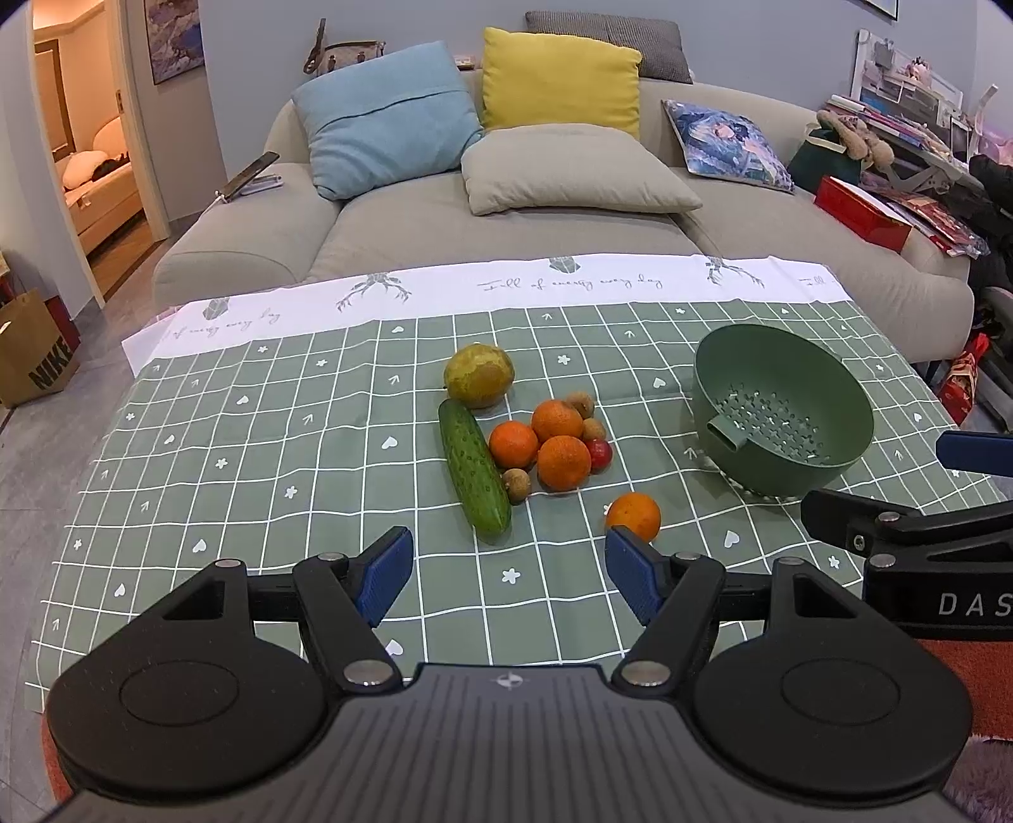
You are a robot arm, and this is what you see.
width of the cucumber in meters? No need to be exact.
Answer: The real-world width of the cucumber is close to 0.04m.
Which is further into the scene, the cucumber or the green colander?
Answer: Of the cucumber and the green colander, the one with the larger depth is the green colander.
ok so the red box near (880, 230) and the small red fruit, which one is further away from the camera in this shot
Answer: Of the red box near (880, 230) and the small red fruit, the one farther from the camera is the red box.
